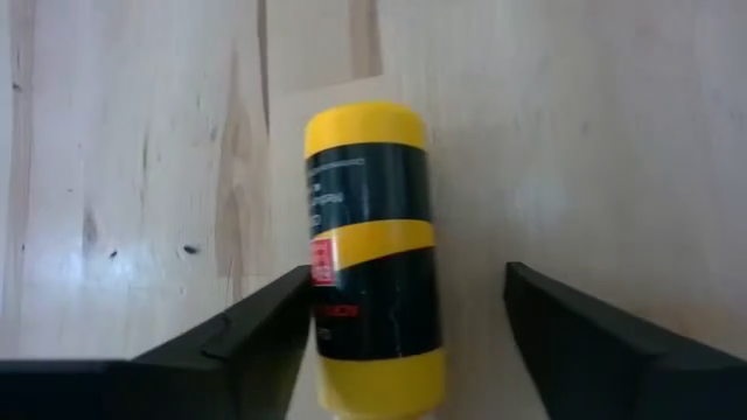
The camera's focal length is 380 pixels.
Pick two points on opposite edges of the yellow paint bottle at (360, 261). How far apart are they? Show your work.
Real size ≈ 2.9 cm
Edges: (312, 265), (433, 257)
Apparent size = √((433 − 312)² + (265 − 257)²) = 121 px
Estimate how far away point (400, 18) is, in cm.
11.4
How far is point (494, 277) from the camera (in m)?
0.101
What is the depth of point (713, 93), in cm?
9.1
